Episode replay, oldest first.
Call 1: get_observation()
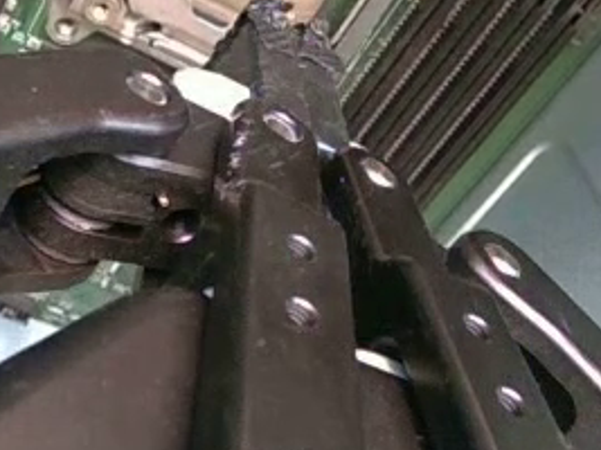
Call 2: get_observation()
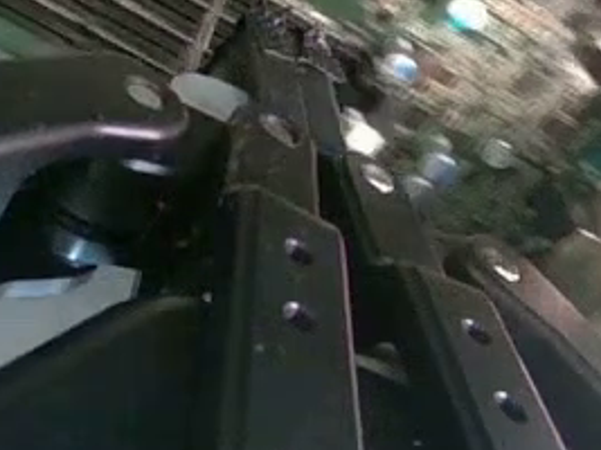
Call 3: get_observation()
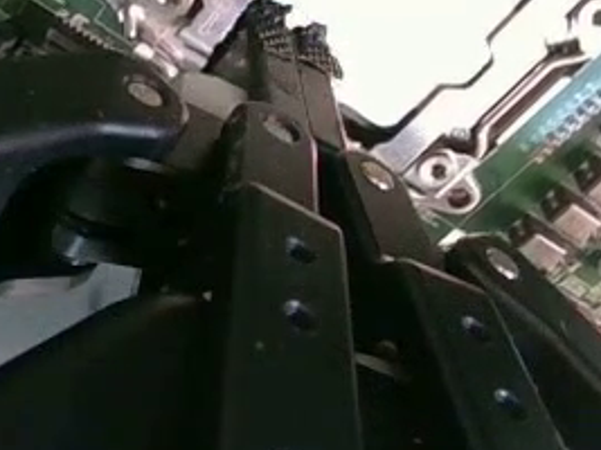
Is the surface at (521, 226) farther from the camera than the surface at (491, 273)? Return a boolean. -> True
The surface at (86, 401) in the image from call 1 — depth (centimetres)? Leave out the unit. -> 7.0
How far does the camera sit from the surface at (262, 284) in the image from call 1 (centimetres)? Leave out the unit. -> 8.4
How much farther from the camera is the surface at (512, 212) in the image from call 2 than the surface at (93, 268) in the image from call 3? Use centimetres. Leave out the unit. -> 15.0
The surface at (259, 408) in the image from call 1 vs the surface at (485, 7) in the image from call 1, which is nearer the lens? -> surface at (259, 408) in the image from call 1
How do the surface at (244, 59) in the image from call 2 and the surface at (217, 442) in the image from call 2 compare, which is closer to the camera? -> surface at (217, 442) in the image from call 2
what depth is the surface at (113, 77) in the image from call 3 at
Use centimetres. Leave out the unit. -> 10.7
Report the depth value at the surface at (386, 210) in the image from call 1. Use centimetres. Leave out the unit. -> 11.6
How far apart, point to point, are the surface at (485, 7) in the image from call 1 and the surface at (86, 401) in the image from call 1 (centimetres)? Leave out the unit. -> 17.3
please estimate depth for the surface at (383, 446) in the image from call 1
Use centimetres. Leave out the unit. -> 8.3
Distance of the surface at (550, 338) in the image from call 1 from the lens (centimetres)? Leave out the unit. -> 11.4
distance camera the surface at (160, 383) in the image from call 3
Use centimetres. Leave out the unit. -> 7.8
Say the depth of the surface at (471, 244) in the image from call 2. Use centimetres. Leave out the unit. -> 12.3
